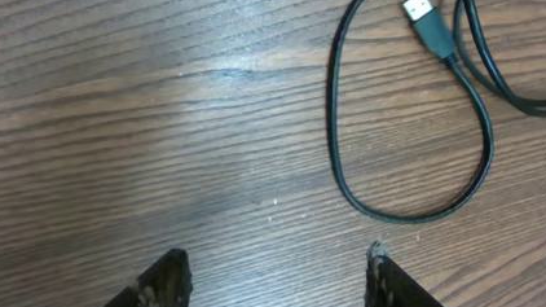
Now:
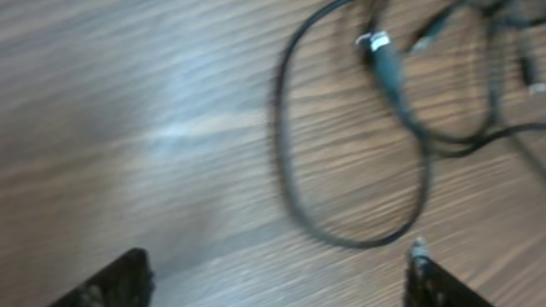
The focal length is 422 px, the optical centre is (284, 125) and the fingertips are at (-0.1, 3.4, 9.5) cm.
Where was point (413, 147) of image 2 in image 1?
[491, 102]
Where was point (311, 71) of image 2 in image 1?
[387, 11]
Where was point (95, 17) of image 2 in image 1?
out of view
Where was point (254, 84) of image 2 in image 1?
[329, 20]
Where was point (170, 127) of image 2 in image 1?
[238, 58]
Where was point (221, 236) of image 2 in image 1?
[283, 175]
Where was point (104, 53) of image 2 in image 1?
out of view
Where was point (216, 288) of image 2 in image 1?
[273, 228]
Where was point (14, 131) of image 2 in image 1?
[85, 49]
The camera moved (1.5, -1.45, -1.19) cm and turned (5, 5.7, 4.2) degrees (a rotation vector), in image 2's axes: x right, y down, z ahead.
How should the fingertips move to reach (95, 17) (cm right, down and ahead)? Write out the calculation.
In image 1: out of view, so can't triangulate
Estimated depth ≈ 22.1 cm
Right of the camera = (x − centre x) × depth / focal length = (95 − 284) × 22.1 / 422 = -9.9 cm
Down from the camera = (y − centre y) × depth / focal length = (17 − 125) × 22.1 / 422 = -5.7 cm
From the fingertips = (right, down, depth) − fingertips = (-9.9, -5.7, 22.1) − (-0.1, 3.4, 9.5) = (-9.8, -9.1, 12.6) cm
Between the fingers? no
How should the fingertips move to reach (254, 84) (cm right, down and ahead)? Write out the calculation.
In image 1: (329, 20)
Lens distortion: small
Without the rotation = (329, 20) rotated by (-5, -5.7, -4.2) degrees = (280, 57)
Shift in y = 57 − 84 = -27 px
Pixels from centre = 57 − 125 = -68 px
Depth = (focal length × move down − pixels from centre × move ahead) / shift = (422 × (-1.45) − (-68) × (-1.19)) / (-27) = (-611.9 − 80.92) / (-27) = -692.82 / (-27) = 25.7 cm
Right of the camera = (x − centre x) × depth / focal length = (254 − 284) × 25.7 / 422 = -1.8 cm
Down from the camera = (y − centre y) × depth / focal length = (84 − 125) × 25.7 / 422 = -2.5 cm
From the fingertips = (right, down, depth) − fingertips = (-1.8, -2.5, 25.7) − (-0.1, 3.4, 9.5) = (-1.7, -5.9, 16.2) cm
Between the fingers? no
